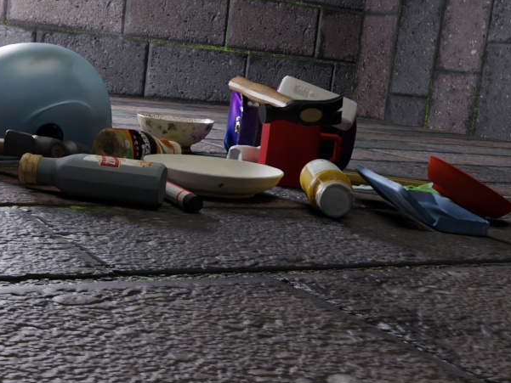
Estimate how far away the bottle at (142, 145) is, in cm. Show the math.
Opposite edges: (93, 139), (181, 149)
Physical size ≈ 12.8 cm
Size in pixels = sqrt((181 - 93)^2 + (149 - 139)^2) = 89 px
Focal length ≈ 780 px
Depth = focal length * physical size / size in pixels = 780 * 12.8 / 89 = 112.2 cm
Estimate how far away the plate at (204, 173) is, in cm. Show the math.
Opposite edges: (142, 159), (282, 175)
Physical size ≈ 18.3 cm
Size in pixels = sqrt((282 - 142)^2 + (175 - 159)^2) = 141 px
Depth = focal length * physical size / size in pixels = 780 * 18.3 / 141 = 101.2 cm
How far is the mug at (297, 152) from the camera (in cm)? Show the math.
Opposite edges: (259, 154), (339, 154)
Physical size ≈ 11.9 cm
Size in pixels = 339 - 259 = 80 px
Depth = focal length * physical size / size in pixels = 780 * 11.9 / 80 = 116.0 cm
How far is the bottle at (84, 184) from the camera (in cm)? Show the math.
Opposite edges: (18, 165), (165, 186)
Physical size ≈ 16.6 cm
Size in pixels = sqrt((165 - 18)^2 + (186 - 165)^2) = 148 px
Depth = focal length * physical size / size in pixels = 780 * 16.6 / 148 = 87.5 cm
